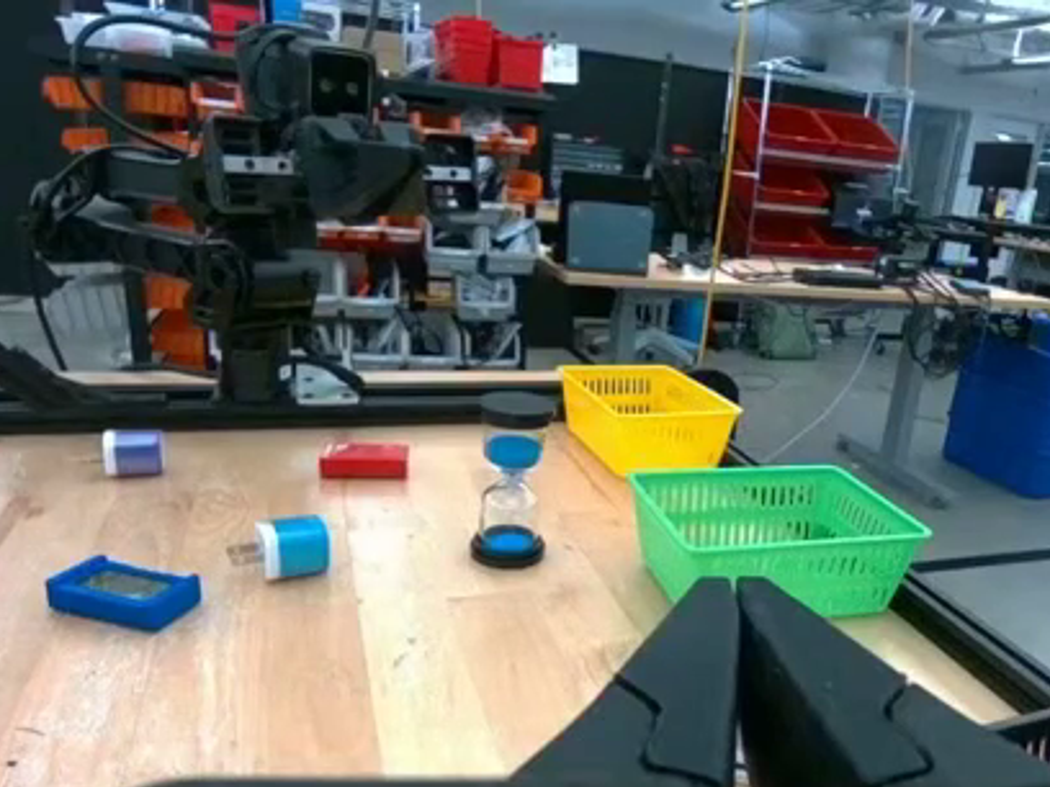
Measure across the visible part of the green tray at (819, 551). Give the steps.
True span ≈ 16.2 cm
Opposite edges: (639, 541), (925, 541)
Apparent span = 925 − 639 = 286 px
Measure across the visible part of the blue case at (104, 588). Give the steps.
True span ≈ 6.9 cm
Opposite edges: (53, 578), (191, 607)
Apparent span = √((191 − 53)² + (607 − 578)²) = 141 px
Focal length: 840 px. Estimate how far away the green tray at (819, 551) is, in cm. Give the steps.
Distance = focal length × true span ÷ apparent span = 840 × 16.2 ÷ 286 = 47.6 cm
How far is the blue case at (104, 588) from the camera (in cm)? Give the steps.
Distance = focal length × true span ÷ apparent span = 840 × 6.9 ÷ 141 = 41.1 cm
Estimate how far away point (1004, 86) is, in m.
4.902
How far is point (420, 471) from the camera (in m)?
0.635
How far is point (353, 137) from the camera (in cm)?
52.2
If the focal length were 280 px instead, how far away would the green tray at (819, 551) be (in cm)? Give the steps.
Distance = focal length × true span ÷ apparent span = 280 × 16.2 ÷ 286 = 15.9 cm
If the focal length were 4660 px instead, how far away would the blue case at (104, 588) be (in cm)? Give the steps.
Distance = focal length × true span ÷ apparent span = 4660 × 6.9 ÷ 141 = 228.0 cm
